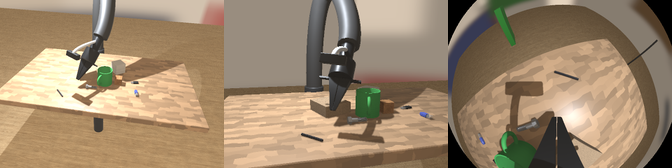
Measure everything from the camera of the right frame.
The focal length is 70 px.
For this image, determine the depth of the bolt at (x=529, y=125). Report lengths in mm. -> 126 millimeters
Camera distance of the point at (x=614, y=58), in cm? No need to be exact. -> 22 centimeters
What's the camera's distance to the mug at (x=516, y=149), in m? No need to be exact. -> 0.08 meters
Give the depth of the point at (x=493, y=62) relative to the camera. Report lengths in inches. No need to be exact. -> 42 inches
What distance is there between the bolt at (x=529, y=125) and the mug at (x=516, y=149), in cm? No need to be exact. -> 6 centimeters
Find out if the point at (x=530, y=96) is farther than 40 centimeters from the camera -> nope
